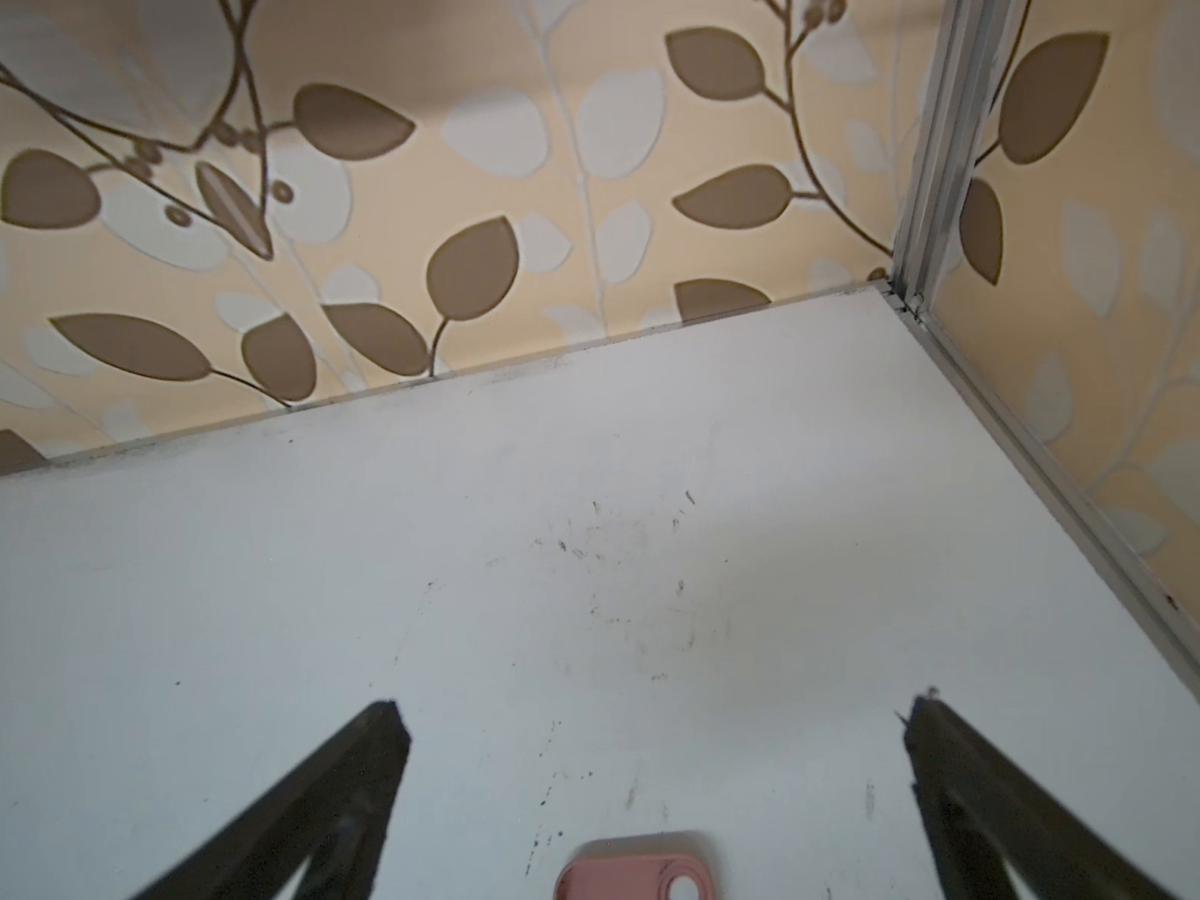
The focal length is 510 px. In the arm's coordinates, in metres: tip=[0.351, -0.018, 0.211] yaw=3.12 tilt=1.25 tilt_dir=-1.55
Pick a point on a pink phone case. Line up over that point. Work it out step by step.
Pink phone case: pixel (633, 873)
Where the gripper would land: (709, 877)
Offset right in the image ≈ -0.036 m
Offset up in the image ≈ 0.003 m
Image right, in the arm's axes = (cos(yaw), sin(yaw)) = (cos(3.12), sin(3.12)) = (-1.000, 0.022)
Image up, in the arm's axes = (-sin(yaw), cos(yaw)) = (-0.022, -1.000)
Move = offset right * image right + offset up * image up = -0.036 * (-1.000, 0.022) + 0.003 * (-0.022, -1.000) = (0.036, -0.004) m
Target = tip + move = (0.351, -0.018) + (0.036, -0.004) = (0.387, -0.022) m
Length of the move = sqrt(0.036^2 + (-0.004)^2) = 0.036 m
Already lined up (within 0.02 m)? 0.036 >= 0.02, so no
